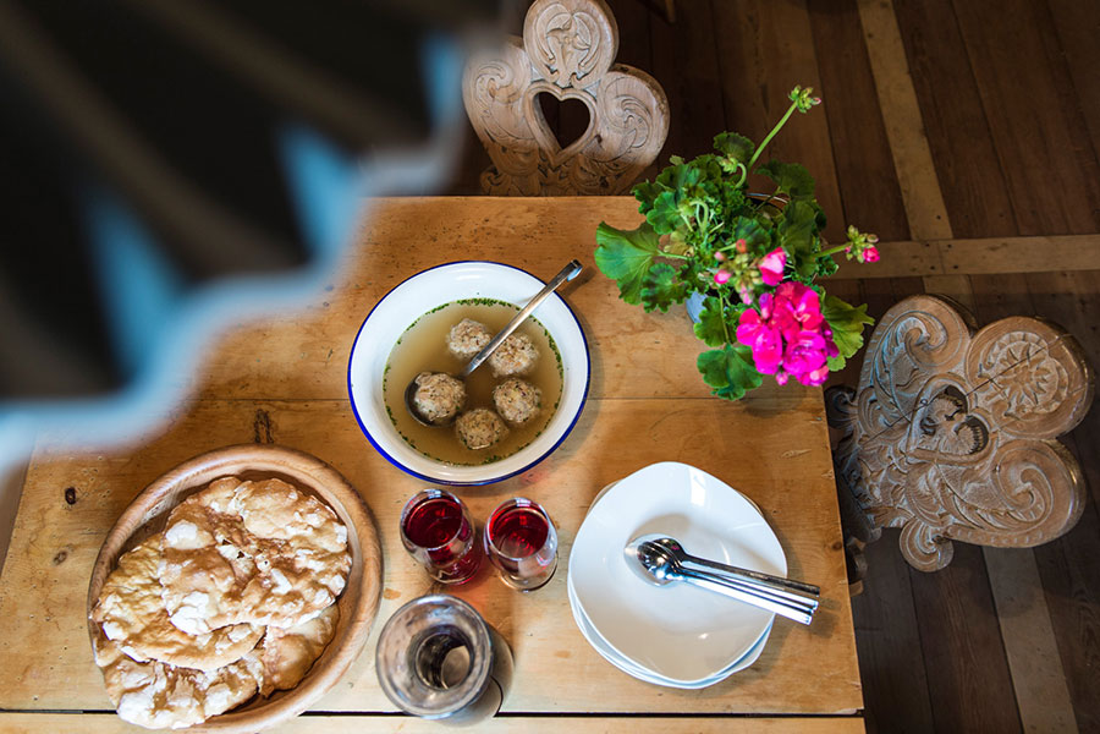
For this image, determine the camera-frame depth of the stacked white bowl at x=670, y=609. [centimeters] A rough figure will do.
93 centimeters

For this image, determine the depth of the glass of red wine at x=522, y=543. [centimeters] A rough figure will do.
95 centimeters

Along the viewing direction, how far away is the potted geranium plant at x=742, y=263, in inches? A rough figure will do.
32 inches

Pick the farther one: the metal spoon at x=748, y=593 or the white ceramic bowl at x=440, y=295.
the white ceramic bowl

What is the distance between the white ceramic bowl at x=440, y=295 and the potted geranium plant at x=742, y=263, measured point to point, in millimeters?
384 millimeters

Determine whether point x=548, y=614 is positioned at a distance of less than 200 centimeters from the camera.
yes

